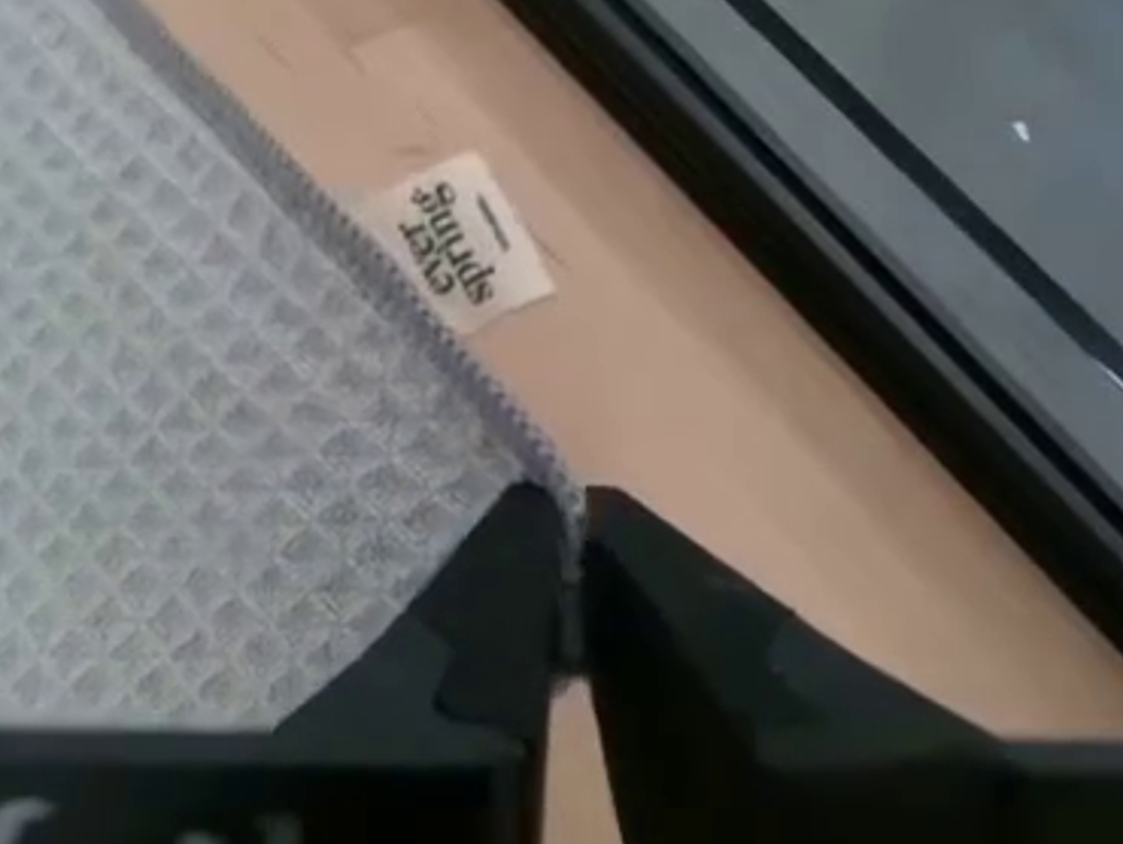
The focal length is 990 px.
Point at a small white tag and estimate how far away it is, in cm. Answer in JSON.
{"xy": [441, 220], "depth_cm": 23.8}
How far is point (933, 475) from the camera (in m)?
0.249
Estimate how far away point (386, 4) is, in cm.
26.3
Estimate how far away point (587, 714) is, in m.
0.198
